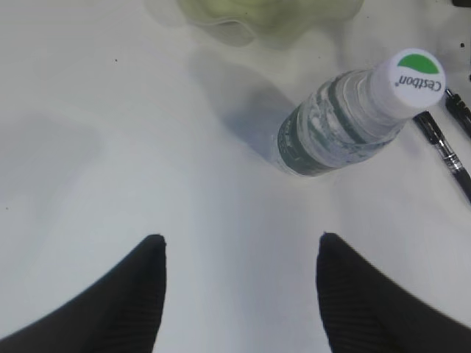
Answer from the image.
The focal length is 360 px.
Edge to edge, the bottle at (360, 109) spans two inches.
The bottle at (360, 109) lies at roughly eight inches from the camera.
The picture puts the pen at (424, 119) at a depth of fourteen inches.
